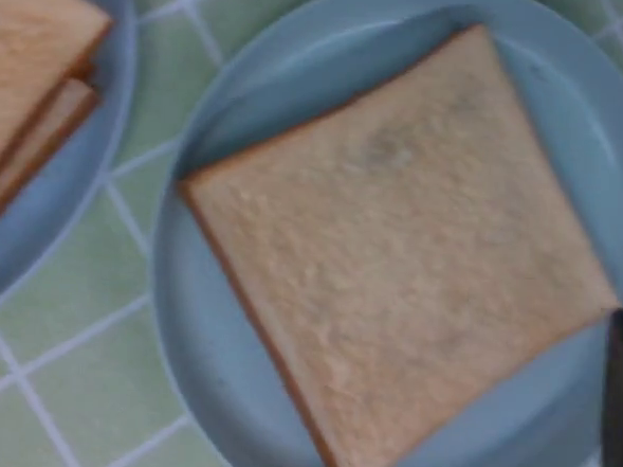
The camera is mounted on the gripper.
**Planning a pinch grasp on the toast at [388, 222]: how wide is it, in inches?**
4.5 in.

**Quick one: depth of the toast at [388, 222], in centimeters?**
30.8 cm.

